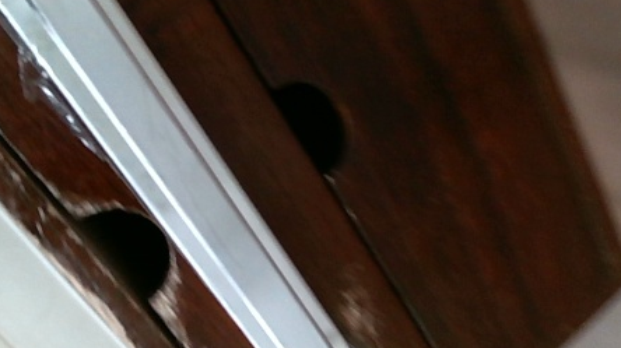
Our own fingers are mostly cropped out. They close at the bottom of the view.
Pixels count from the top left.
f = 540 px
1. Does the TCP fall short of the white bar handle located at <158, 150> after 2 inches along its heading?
nope
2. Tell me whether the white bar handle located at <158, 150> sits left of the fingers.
yep
